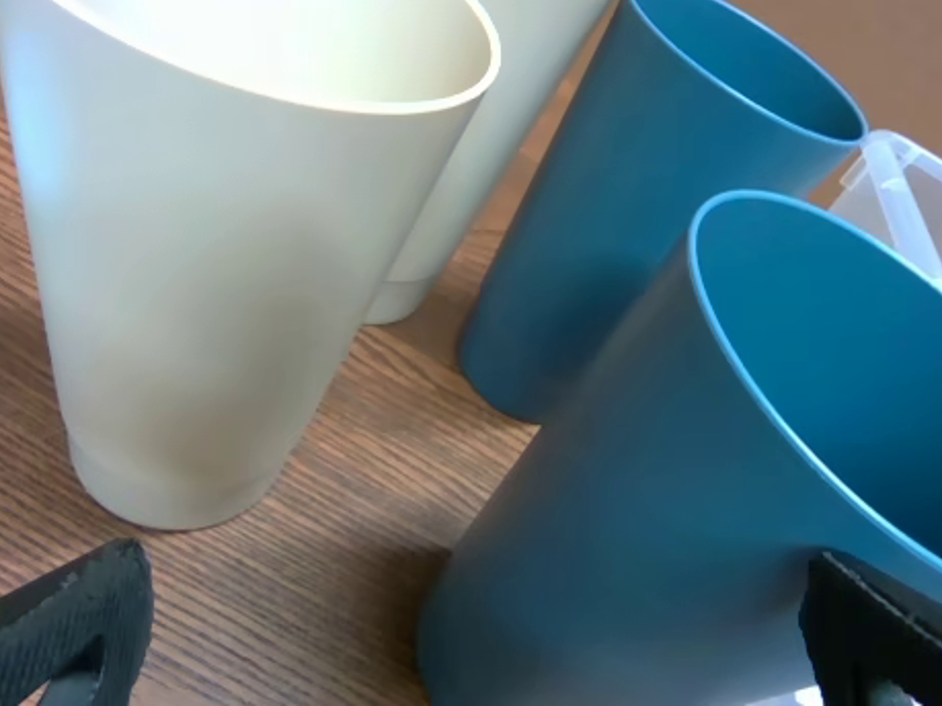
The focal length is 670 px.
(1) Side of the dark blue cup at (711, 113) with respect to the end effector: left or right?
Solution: Right.
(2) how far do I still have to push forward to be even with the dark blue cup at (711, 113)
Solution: 0.128 m.
